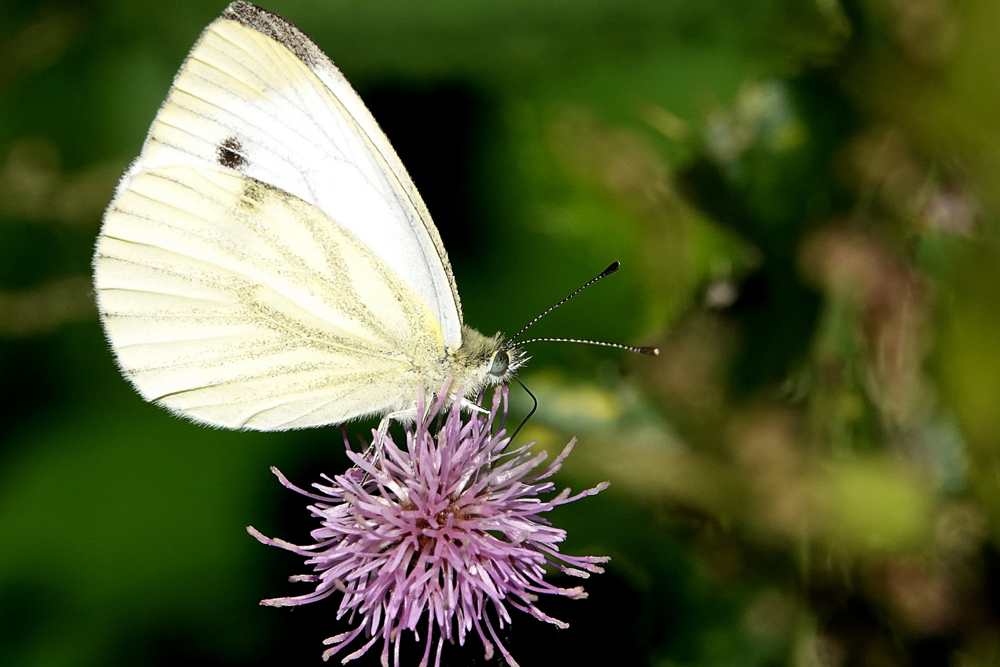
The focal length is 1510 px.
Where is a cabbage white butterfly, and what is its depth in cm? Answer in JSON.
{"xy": [281, 252], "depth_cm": 8.8}
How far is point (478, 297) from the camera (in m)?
0.106
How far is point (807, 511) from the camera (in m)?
0.077
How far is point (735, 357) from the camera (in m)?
0.083
